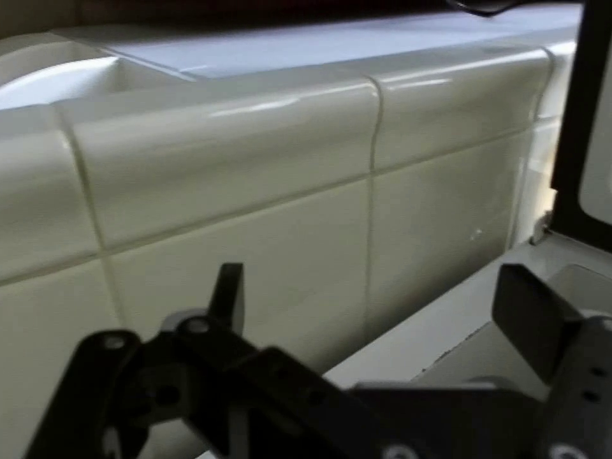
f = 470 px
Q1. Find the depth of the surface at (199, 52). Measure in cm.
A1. 42.7cm

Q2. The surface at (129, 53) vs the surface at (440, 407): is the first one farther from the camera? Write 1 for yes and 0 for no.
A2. 1

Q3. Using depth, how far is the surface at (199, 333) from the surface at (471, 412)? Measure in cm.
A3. 6.2cm

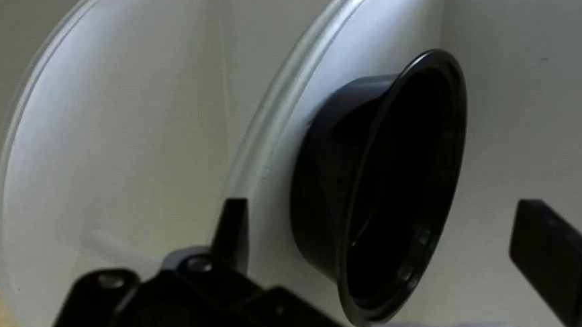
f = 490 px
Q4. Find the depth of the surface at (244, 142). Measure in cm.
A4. 28.3cm

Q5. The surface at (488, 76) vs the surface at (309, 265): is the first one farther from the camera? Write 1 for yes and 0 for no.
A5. 1

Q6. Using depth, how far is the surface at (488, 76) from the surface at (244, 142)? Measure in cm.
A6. 23.4cm

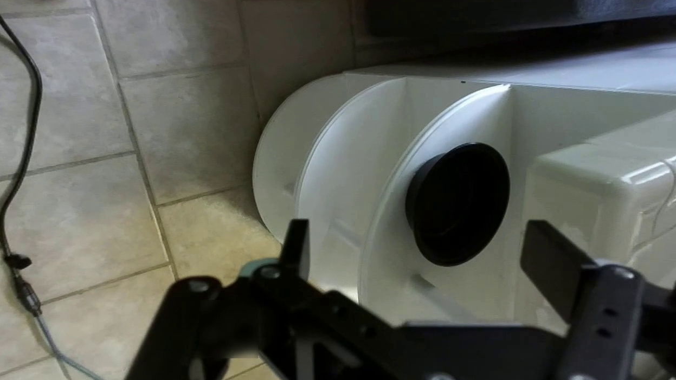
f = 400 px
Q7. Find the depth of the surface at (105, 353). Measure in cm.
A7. 101.7cm

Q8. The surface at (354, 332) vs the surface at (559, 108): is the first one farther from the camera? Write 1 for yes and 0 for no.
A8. 0

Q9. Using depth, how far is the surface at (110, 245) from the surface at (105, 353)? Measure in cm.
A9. 29.5cm

